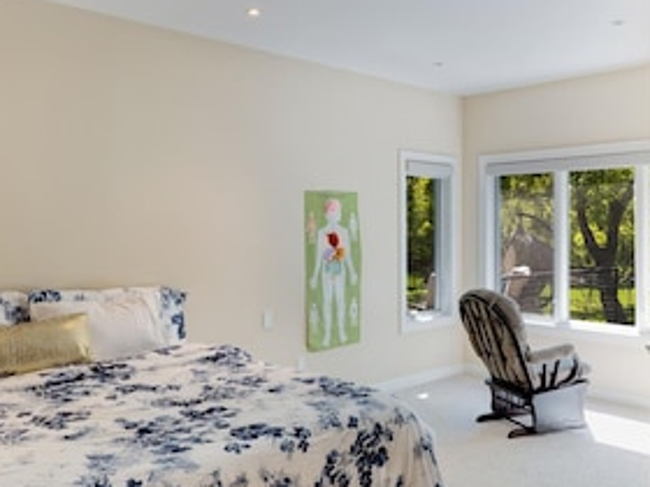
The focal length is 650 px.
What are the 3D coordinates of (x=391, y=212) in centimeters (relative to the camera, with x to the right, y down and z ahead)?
(57, -27, 549)

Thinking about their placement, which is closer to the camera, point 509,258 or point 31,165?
point 31,165

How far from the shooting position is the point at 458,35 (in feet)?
13.6

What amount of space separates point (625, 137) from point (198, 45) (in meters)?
3.24

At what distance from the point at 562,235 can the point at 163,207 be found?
3.36 meters

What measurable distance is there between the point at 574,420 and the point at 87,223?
3.43 meters

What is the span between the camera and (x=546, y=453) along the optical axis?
13.0 feet

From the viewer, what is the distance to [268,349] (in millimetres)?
4594

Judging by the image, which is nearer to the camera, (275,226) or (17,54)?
(17,54)

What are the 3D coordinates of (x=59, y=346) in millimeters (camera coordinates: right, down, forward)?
(-1243, 485, 3138)

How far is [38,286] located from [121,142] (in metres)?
0.95

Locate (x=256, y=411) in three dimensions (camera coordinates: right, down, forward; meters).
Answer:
(-0.25, 0.64, 2.48)

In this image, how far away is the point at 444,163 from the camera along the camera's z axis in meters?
5.96

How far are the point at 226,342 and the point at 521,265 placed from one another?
2.92 meters

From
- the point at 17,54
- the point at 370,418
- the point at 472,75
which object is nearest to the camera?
the point at 370,418

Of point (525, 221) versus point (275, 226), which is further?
point (525, 221)

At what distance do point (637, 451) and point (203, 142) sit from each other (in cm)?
337

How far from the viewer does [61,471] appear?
193 centimetres

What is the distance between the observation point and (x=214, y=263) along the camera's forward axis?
4328 mm

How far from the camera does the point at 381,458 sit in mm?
2511

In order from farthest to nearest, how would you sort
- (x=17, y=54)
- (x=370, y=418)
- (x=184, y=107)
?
1. (x=184, y=107)
2. (x=17, y=54)
3. (x=370, y=418)

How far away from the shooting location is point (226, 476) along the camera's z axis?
6.76ft

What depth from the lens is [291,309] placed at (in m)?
4.74
